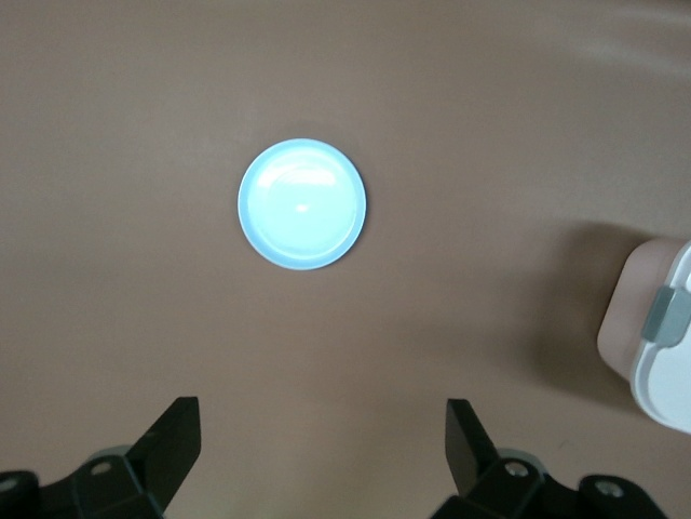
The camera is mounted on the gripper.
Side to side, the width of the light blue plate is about 18.5 cm.
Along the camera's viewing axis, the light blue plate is 61.0 cm out.
